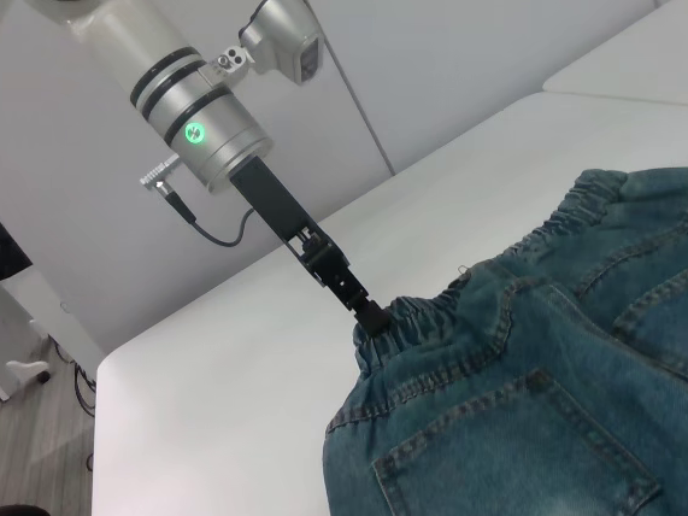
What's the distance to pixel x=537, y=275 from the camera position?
Approx. 491 millimeters.

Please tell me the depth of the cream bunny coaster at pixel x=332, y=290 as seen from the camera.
I don't see a cream bunny coaster.

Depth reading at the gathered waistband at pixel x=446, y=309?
Approx. 512 millimeters.

